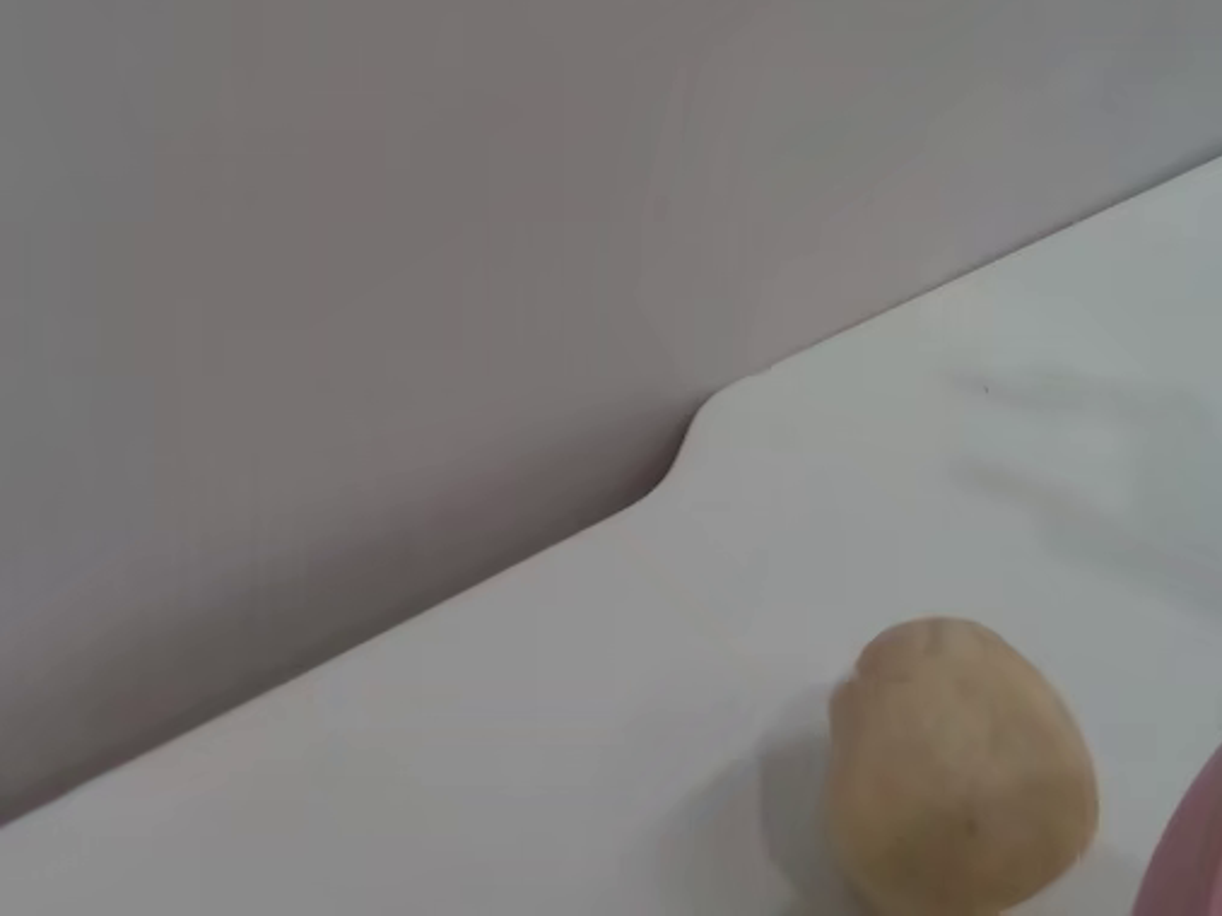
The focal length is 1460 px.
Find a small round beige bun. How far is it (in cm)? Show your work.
Location: (962, 762)
Opposite edges: (827, 766), (1093, 766)
Size in the image = 1093 − 827 = 266 px
Physical size ≈ 5.5 cm
Distance from the camera = focal length × physical size ÷ size in the image = 1460 × 5.5 ÷ 266 = 30.2 cm
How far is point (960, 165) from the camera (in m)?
0.487
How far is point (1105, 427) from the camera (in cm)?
47.3
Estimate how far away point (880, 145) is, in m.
0.446
